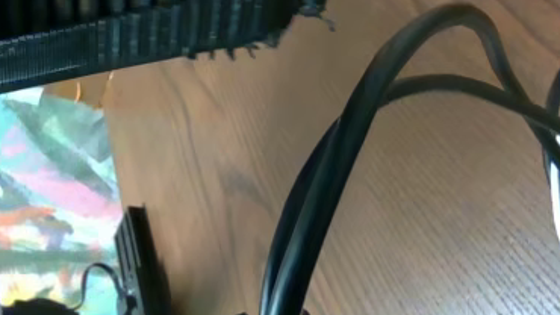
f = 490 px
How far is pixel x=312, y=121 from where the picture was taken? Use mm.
379

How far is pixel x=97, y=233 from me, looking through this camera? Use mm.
1157

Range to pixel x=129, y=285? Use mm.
557

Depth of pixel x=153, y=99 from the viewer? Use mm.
686

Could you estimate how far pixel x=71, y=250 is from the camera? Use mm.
1159

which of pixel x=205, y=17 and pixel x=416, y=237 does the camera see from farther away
pixel x=416, y=237

